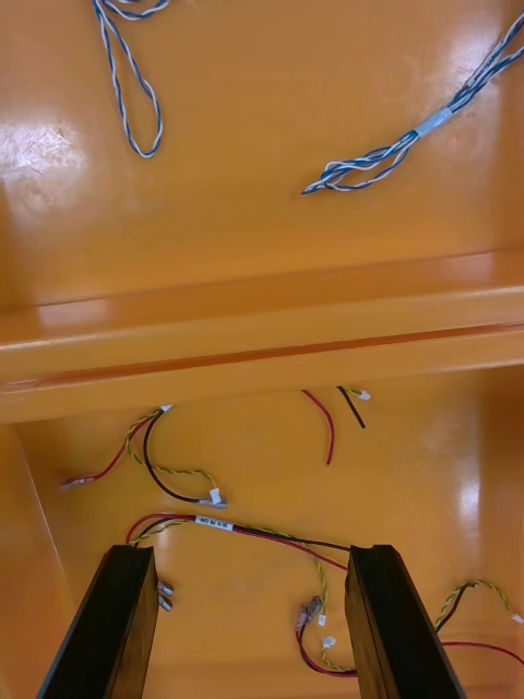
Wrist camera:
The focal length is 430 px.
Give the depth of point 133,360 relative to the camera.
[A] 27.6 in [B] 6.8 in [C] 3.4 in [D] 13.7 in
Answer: [B] 6.8 in
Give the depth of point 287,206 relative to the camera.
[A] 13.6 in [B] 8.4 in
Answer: [B] 8.4 in
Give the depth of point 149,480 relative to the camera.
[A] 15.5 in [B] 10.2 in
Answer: [B] 10.2 in
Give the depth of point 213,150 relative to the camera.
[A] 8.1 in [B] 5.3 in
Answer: [A] 8.1 in
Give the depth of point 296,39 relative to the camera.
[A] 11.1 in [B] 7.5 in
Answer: [B] 7.5 in
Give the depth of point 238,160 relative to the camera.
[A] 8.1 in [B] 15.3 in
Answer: [A] 8.1 in
